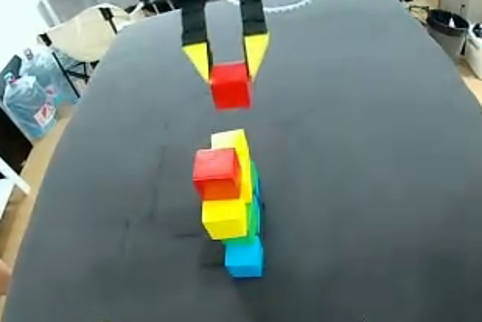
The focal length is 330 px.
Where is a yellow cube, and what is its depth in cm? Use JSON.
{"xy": [226, 218], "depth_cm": 25.0}
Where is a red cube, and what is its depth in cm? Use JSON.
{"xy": [215, 165], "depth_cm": 24.1}
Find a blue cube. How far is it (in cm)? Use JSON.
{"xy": [243, 254], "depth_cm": 29.3}
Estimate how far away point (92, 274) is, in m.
0.354
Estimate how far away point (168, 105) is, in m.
0.488
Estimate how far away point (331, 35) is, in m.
0.509
